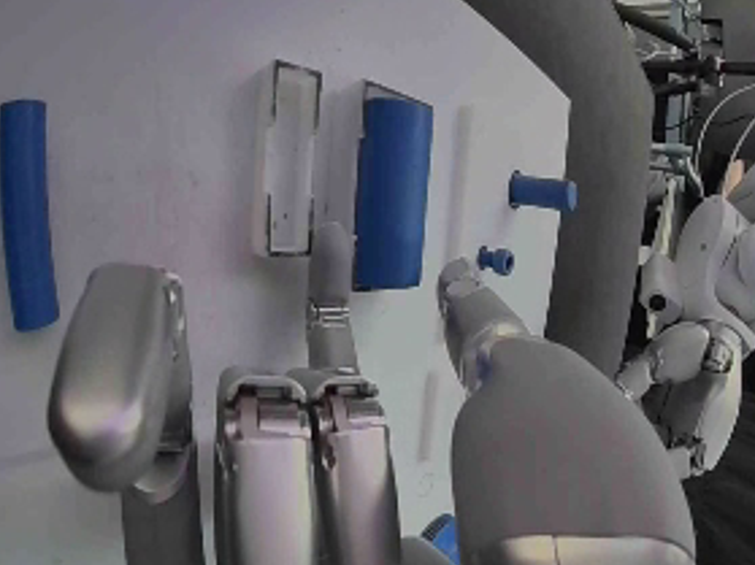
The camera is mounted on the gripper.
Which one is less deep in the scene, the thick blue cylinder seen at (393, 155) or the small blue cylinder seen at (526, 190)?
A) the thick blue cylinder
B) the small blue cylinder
A
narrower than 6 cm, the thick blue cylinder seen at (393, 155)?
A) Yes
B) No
A
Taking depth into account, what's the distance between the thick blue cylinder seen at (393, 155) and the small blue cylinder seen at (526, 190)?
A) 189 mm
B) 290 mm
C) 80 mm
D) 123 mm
D
